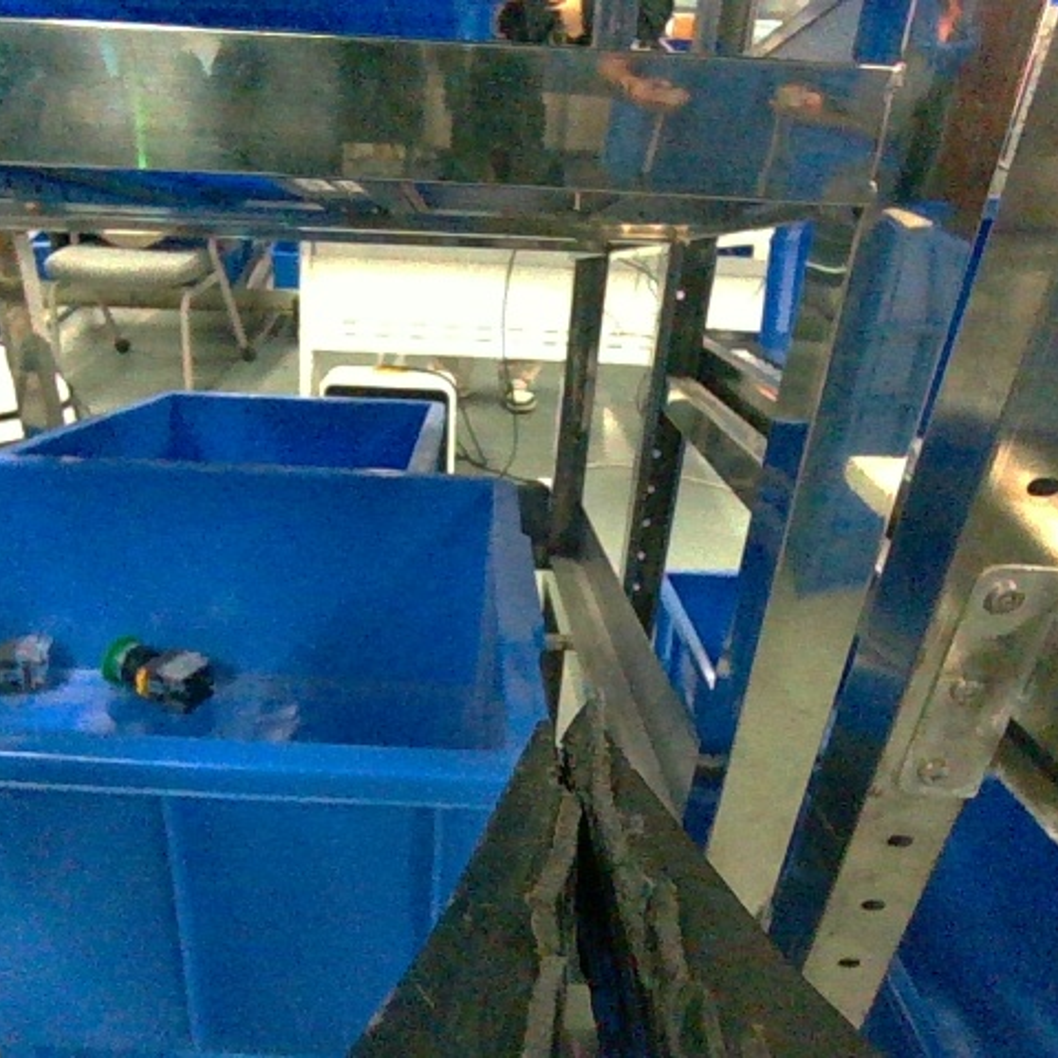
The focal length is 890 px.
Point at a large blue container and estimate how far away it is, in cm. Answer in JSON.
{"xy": [188, 428], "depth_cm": 110.9}
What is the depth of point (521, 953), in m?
0.066
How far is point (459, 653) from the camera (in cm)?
68.1
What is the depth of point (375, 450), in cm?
111.6
